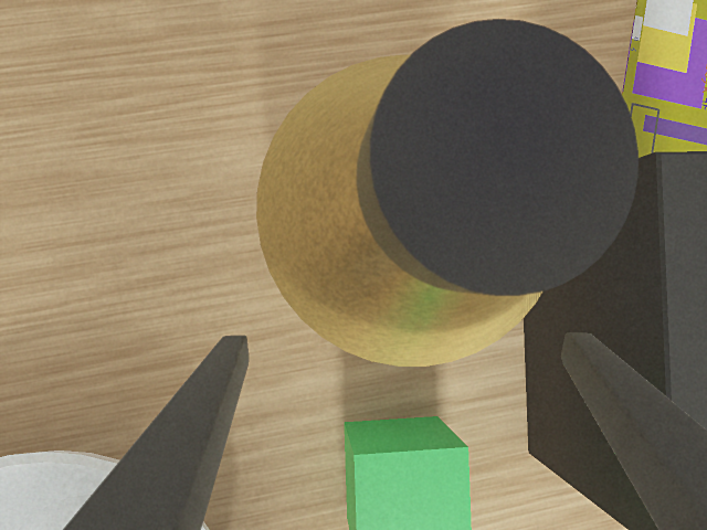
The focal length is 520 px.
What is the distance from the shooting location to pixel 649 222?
0.13 m

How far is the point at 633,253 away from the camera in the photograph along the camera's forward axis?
0.14 metres

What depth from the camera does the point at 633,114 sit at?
21.5cm

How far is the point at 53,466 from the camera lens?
0.17 meters

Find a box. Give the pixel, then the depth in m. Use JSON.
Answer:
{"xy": [632, 319], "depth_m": 0.140}

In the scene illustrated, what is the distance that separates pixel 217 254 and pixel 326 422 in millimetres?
77

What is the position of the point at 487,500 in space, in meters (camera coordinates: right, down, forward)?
(0.053, 0.094, 0.206)

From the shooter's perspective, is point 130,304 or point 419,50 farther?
point 130,304

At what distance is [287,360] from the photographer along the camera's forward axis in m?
0.20

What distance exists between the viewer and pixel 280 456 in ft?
0.65

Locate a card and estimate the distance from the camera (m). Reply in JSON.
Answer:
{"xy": [668, 75], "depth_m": 0.217}

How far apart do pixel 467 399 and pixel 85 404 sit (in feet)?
0.47

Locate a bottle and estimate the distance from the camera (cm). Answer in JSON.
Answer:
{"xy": [445, 190], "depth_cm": 5.5}

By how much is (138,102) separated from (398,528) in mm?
176

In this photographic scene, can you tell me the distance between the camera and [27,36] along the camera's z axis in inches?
7.55

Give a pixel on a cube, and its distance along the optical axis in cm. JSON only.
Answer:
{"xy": [407, 475], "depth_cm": 16.6}

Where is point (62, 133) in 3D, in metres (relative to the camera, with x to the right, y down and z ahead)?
(-0.108, -0.049, 0.192)

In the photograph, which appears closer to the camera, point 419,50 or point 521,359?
point 419,50

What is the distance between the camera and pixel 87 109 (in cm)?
19.3

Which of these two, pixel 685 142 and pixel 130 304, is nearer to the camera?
pixel 130 304

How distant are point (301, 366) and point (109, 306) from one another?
74 millimetres
